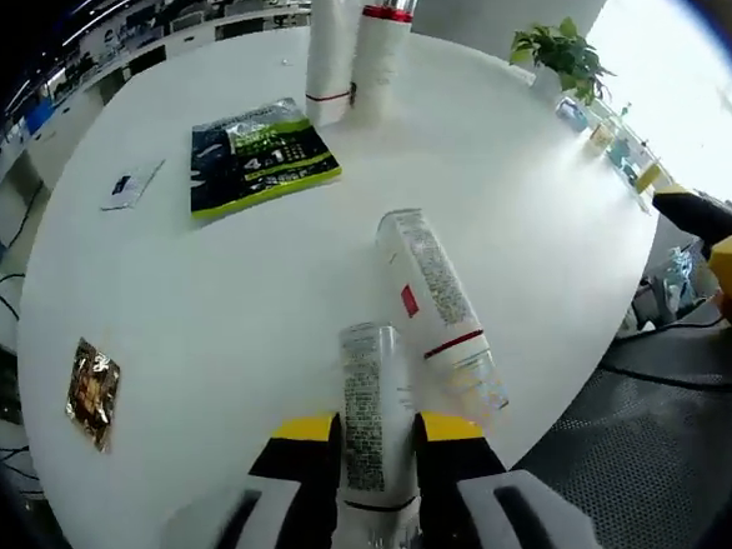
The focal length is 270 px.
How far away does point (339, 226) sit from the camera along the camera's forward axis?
17.1cm

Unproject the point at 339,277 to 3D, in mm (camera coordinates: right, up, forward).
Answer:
(-16, -1, 154)

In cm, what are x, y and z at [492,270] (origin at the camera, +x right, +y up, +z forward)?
(9.1, 0.4, 17.5)

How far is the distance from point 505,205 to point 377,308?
0.16 m

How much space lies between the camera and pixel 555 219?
0.23 metres

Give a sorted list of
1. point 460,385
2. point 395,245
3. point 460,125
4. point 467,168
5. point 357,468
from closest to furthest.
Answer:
point 357,468, point 460,385, point 395,245, point 467,168, point 460,125

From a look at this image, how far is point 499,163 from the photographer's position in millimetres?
252

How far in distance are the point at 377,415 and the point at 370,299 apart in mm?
71

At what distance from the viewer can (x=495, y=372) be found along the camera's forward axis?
11.5 centimetres

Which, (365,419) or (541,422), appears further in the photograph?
(541,422)

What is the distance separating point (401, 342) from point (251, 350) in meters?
0.08

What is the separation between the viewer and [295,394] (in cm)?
11.9

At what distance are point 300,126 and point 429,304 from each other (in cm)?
20.2

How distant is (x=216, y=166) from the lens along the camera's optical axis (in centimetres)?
18.2

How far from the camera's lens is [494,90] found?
0.43 m

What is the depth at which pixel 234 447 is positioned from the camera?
0.327 ft

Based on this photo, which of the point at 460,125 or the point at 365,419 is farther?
the point at 460,125

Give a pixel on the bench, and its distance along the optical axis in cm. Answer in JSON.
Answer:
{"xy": [212, 314], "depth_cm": 13.1}
